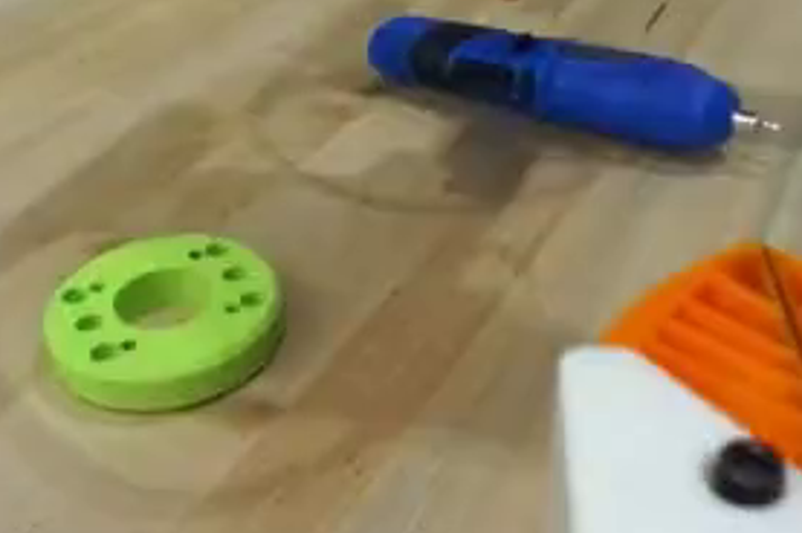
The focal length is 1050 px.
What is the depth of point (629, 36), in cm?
66.5
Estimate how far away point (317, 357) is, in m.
0.412
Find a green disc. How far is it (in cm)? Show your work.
Position in the image: (160, 320)
Edge pixels: (44, 322), (279, 322)
Apparent span = 279 − 44 = 235 px
Real span ≈ 8.7 cm
Distance = focal length × real span ÷ apparent span = 1050 × 8.7 ÷ 235 = 38.9 cm
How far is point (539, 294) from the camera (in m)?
0.449
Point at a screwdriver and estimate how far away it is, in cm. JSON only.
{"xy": [638, 99], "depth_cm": 52.6}
